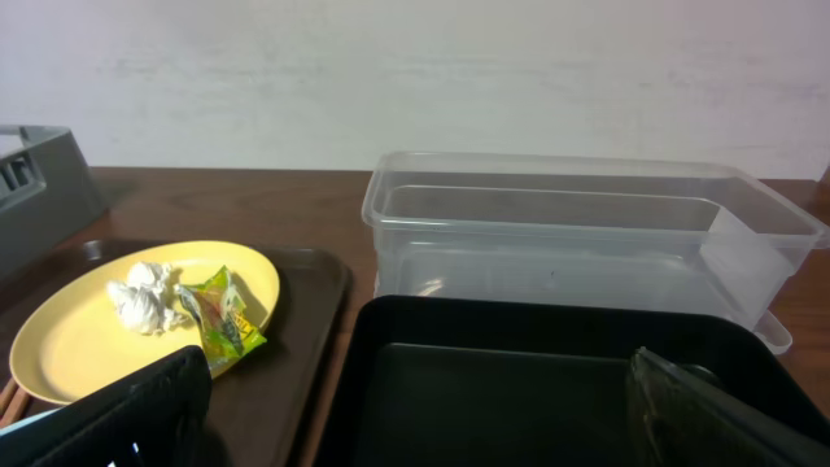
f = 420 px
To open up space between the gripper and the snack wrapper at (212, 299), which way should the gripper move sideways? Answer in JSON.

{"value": "right"}

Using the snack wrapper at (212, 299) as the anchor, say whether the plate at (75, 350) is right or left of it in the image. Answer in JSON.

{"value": "left"}

